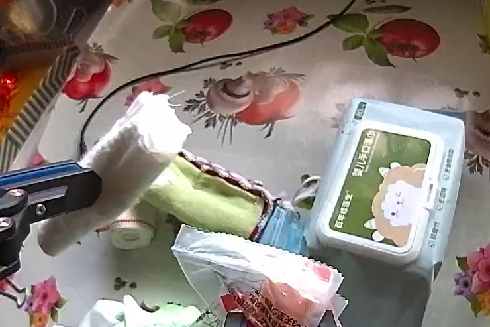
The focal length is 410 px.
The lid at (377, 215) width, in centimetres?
Approximately 6.4 cm
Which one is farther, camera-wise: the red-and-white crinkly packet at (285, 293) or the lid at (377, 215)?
The lid
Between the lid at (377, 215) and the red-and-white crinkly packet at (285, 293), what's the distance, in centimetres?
Approximately 13.9 cm
